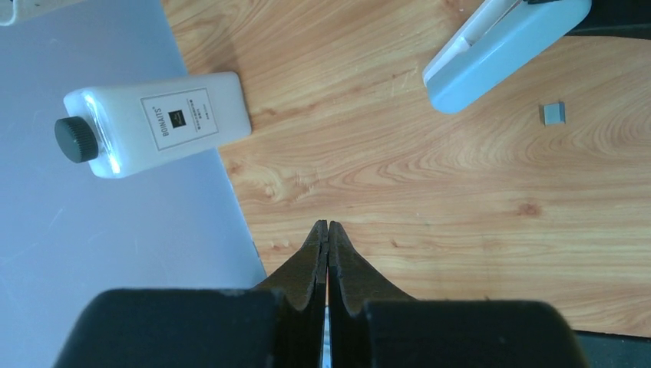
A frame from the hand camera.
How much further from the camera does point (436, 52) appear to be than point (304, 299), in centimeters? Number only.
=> 19.7
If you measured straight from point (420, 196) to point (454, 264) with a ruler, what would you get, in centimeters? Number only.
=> 7.6
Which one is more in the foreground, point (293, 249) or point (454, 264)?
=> point (454, 264)
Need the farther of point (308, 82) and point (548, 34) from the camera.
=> point (308, 82)
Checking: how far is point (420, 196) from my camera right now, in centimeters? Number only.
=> 31.6
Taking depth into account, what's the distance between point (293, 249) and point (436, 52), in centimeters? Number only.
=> 28.9
